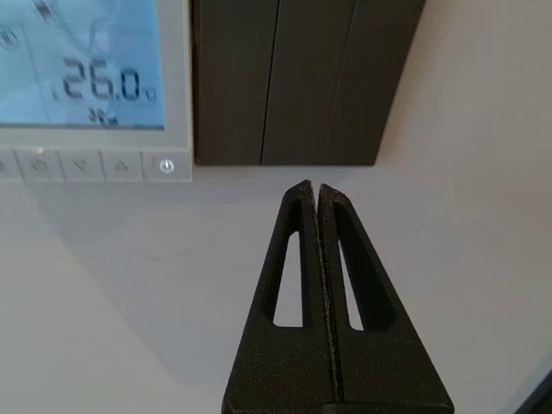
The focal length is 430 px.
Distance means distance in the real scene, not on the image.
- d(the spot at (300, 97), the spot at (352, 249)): 91 millimetres
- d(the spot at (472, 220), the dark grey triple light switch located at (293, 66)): 156 millimetres
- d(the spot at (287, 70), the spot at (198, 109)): 39 millimetres
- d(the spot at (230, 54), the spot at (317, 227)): 87 millimetres
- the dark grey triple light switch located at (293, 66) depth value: 170 millimetres
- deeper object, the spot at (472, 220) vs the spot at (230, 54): the spot at (472, 220)
